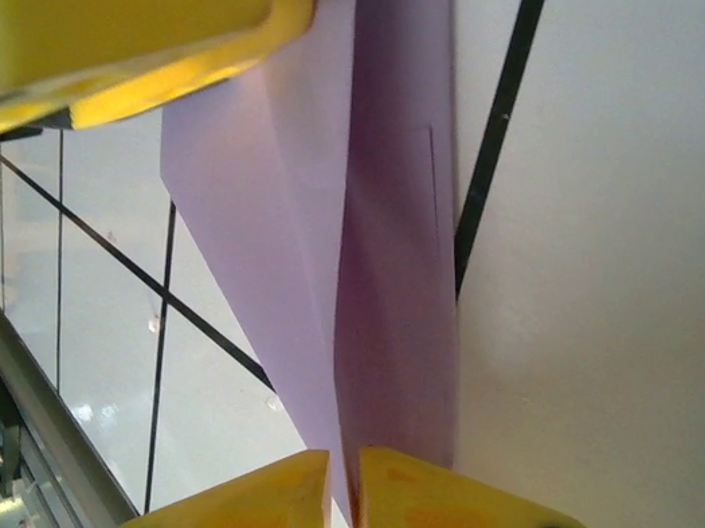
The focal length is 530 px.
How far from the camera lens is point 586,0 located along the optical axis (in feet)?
0.251

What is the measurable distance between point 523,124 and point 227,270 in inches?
3.45

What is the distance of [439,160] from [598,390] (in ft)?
0.148

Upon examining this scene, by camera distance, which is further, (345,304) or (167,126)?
(167,126)

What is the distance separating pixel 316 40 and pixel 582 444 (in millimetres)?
88

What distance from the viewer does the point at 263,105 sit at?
0.121 m

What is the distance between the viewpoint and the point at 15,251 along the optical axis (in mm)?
294

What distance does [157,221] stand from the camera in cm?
17.1

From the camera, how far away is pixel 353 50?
0.338 feet

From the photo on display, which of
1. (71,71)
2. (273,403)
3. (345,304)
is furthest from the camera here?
(273,403)

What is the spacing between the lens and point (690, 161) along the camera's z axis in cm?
7.0

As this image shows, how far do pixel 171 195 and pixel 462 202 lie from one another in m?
0.101

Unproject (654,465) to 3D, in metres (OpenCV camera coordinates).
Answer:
(0.043, 0.029, 0.075)

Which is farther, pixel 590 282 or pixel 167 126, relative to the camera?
pixel 167 126

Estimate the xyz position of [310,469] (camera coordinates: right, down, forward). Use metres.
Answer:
(-0.006, 0.031, 0.079)

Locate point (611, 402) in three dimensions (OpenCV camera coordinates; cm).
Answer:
(3.8, 2.0, 7.9)

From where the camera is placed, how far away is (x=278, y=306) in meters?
0.128

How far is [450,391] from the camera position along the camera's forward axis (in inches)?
3.82

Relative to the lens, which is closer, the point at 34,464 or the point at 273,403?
the point at 273,403

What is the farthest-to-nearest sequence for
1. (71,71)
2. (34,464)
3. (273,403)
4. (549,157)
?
(34,464) → (273,403) → (549,157) → (71,71)

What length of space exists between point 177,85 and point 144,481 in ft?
0.515

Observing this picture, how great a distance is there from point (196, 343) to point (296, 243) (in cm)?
6.1

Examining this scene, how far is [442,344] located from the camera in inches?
3.81
